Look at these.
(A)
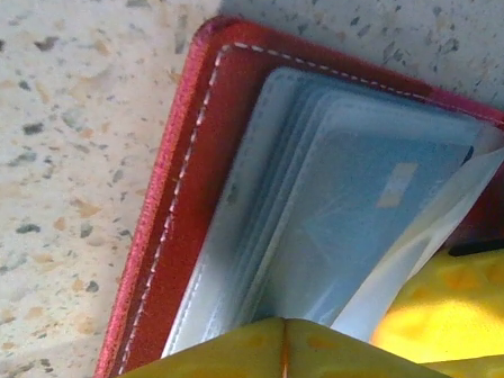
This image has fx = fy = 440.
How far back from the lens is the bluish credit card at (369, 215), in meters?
approx. 0.099 m

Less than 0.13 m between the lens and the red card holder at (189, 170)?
yes

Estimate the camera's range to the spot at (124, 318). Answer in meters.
approx. 0.077 m

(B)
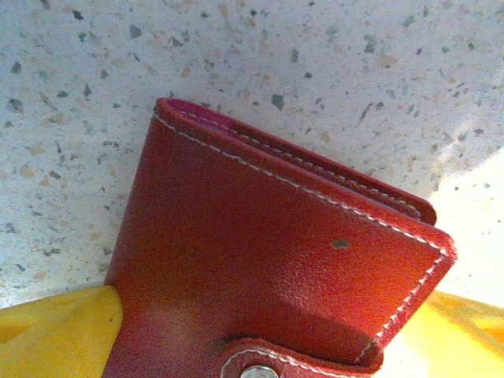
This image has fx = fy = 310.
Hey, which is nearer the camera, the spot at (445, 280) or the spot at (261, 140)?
the spot at (261, 140)

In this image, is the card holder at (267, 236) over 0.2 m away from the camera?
no

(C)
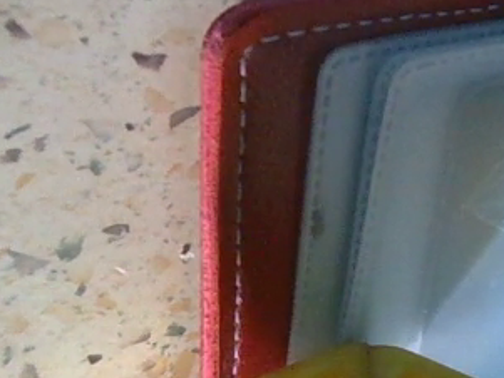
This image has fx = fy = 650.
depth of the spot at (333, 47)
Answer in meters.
approx. 0.068 m

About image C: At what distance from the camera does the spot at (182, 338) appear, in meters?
approx. 0.088 m

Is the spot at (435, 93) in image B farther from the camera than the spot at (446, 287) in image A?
no

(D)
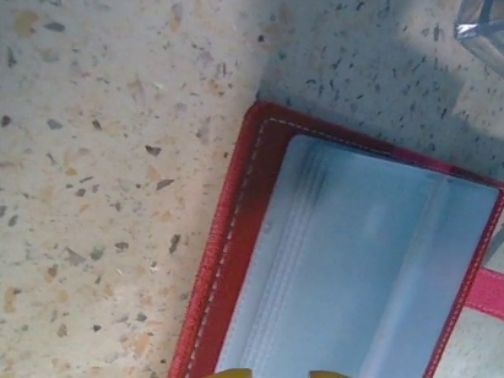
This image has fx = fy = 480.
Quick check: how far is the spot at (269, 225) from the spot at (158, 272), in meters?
approx. 0.026 m

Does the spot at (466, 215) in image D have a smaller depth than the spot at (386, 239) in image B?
no

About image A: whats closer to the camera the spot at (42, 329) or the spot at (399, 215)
the spot at (42, 329)

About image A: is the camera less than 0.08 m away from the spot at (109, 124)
yes

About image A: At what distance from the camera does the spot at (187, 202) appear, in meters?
approx. 0.071 m

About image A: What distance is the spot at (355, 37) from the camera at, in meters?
approx. 0.079 m

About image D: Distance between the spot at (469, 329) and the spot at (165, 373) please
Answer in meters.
approx. 0.210 m

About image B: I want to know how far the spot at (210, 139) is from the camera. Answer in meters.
approx. 0.062 m

